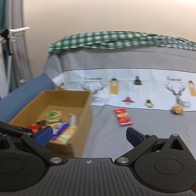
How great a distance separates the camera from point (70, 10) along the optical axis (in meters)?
0.77

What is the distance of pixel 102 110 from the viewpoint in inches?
24.53

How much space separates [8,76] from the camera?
2.350 ft

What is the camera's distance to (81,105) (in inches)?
23.67

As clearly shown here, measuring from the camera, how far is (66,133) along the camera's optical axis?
39.2 cm

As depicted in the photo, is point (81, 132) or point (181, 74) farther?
point (181, 74)

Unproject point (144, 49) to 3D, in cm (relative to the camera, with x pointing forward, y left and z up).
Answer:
(71.2, -33.6, 34.2)

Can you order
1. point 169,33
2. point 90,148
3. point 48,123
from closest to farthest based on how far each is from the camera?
point 90,148
point 48,123
point 169,33

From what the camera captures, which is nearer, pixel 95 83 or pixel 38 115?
pixel 38 115

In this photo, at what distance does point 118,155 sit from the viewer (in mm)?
362

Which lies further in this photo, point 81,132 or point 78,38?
point 78,38

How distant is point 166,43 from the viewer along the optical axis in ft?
2.18

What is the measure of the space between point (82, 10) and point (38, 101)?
0.84m

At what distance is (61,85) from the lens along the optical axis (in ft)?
2.59

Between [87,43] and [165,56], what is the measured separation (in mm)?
582

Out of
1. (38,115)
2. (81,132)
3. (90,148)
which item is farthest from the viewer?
(38,115)

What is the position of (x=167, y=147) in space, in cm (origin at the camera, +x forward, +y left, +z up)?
(6.6, -5.2, -3.5)

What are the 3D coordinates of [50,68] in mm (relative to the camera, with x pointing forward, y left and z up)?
(793, 364, 232)

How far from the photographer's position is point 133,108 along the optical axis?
626 mm

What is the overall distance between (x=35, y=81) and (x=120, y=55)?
60.7cm

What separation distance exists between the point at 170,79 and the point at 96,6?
831 millimetres

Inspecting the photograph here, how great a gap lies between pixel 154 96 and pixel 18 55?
1.23 meters

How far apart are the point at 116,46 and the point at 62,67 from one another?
0.43m
